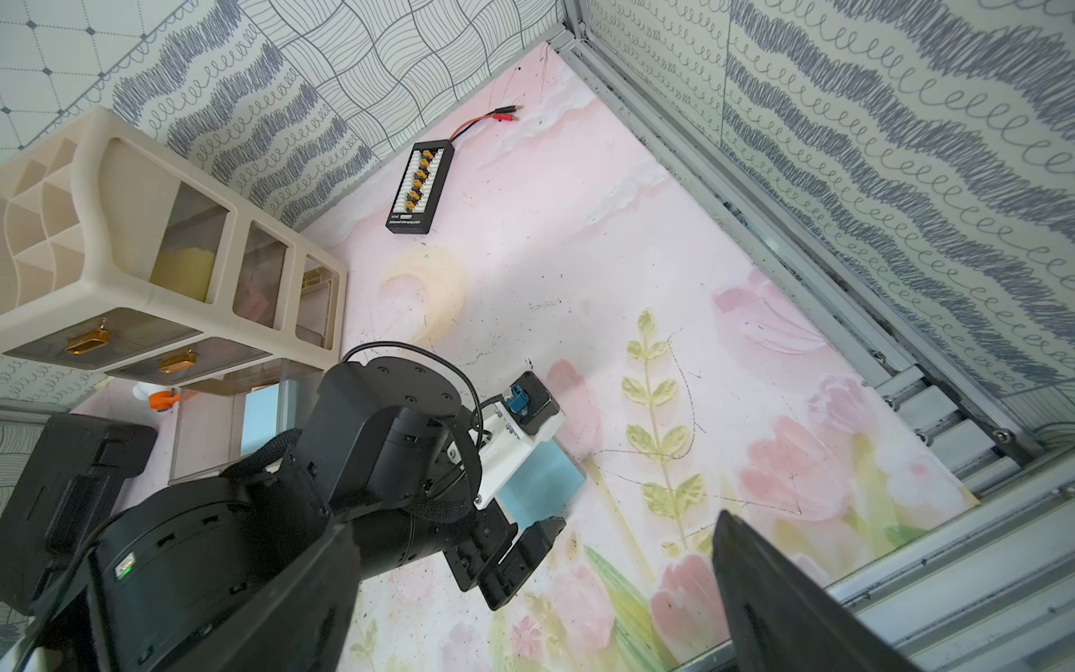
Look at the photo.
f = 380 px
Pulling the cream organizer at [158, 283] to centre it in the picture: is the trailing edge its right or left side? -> left
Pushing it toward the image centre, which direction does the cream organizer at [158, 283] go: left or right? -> right
